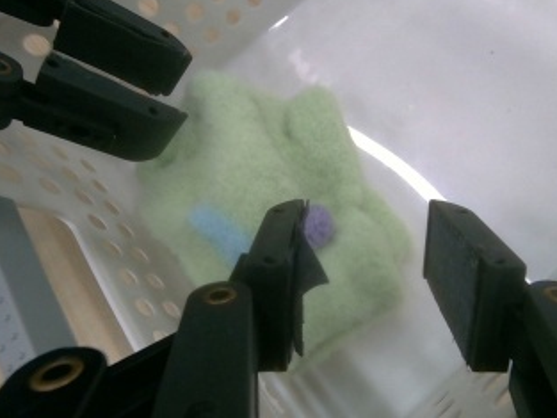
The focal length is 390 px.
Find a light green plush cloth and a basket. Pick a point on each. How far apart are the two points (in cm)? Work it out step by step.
Light green plush cloth: at (260, 152), depth ≈ 12.8 cm
Basket: at (524, 100), depth ≈ 17.3 cm
Offset in the image plane ≈ 11.4 cm
Depth offset = 17.3 - 12.8 = 4.5 cm
Distance = √(offset in the image plane² + depth offset²) = √(11.4² + 4.5²) = 12.3 cm
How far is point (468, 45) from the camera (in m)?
0.187
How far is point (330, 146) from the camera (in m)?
0.141
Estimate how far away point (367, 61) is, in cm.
19.8
